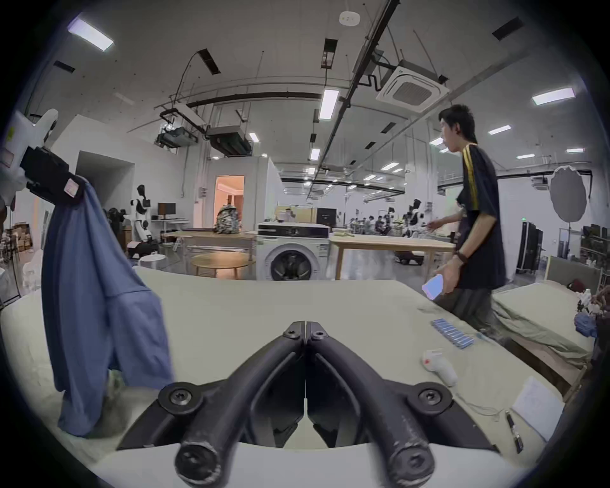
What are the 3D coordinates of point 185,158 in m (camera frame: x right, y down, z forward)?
(-4.250, -3.041, 5.023)

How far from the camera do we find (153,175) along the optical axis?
3.916 meters

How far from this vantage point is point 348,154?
8093 millimetres

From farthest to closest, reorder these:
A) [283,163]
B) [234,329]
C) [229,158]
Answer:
[283,163], [229,158], [234,329]

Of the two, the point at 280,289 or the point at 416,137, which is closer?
the point at 280,289

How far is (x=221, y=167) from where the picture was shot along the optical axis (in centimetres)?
592.9

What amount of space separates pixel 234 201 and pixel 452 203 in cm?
747.0

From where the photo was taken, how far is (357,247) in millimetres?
1486

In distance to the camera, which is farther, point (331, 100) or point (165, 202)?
point (165, 202)

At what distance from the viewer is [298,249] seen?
145.6 centimetres

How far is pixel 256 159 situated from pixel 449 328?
689.5 cm

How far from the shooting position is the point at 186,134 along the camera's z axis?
416.1cm

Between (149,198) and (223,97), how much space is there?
138.32 inches

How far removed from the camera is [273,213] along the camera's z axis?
7.501m

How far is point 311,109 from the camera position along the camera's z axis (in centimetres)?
570.4

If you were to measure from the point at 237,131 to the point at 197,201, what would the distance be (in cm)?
276.5

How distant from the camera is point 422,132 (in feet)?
16.777

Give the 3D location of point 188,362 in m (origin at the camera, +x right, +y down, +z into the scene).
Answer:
(-0.287, 0.291, 0.322)

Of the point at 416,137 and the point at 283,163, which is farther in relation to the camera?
the point at 283,163

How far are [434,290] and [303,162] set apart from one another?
865.1 centimetres

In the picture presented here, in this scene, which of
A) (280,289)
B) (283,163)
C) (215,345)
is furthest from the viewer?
(283,163)

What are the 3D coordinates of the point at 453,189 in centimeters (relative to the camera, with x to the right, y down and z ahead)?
(412.0, -151.4, 374.6)

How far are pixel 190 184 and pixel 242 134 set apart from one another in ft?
8.021
